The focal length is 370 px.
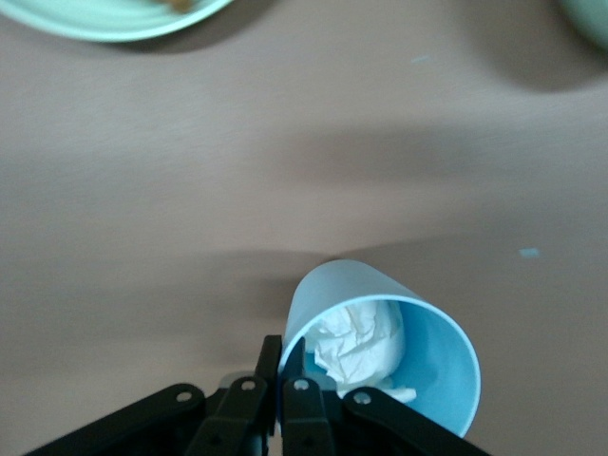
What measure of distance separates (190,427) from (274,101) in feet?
0.517

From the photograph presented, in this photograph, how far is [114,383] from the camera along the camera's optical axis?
240 mm

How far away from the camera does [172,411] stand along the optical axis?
0.105 meters

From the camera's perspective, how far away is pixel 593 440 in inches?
10.22

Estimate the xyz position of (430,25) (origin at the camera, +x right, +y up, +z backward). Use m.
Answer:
(0.064, 0.108, -0.190)

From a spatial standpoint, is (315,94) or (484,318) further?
(484,318)

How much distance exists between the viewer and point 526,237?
22.0cm

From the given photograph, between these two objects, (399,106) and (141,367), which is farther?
(141,367)

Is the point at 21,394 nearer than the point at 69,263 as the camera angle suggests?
No

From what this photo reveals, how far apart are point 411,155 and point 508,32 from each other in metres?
0.079

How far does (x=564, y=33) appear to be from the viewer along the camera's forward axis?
19.2 centimetres

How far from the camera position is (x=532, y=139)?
20.6 centimetres

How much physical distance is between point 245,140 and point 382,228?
9.3 centimetres

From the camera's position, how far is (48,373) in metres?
0.237

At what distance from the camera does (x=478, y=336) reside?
23.7 cm

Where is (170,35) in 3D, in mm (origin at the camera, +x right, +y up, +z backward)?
(-70, 101, -189)

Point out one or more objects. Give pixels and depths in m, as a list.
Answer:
- cup [380,294]: 0.140 m

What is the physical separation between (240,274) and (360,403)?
0.129 meters
